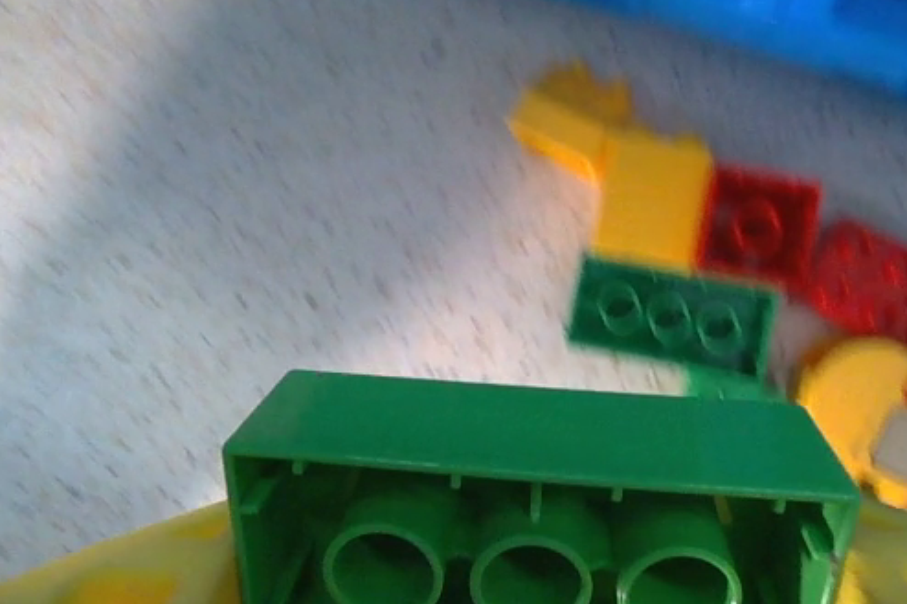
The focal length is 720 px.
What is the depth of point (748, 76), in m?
0.252
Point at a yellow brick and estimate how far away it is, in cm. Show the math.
Location: (658, 177)
Edge pixels: (643, 262), (662, 137)
Apparent span = sqrt((662 - 643)**2 + (262 - 137)**2) = 126 px
Actual span ~ 3.9 cm
Distance from the camera = focal length * actual span / apparent span = 720 * 3.9 / 126 = 22.3 cm
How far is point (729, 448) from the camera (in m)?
0.078
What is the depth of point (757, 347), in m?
0.229
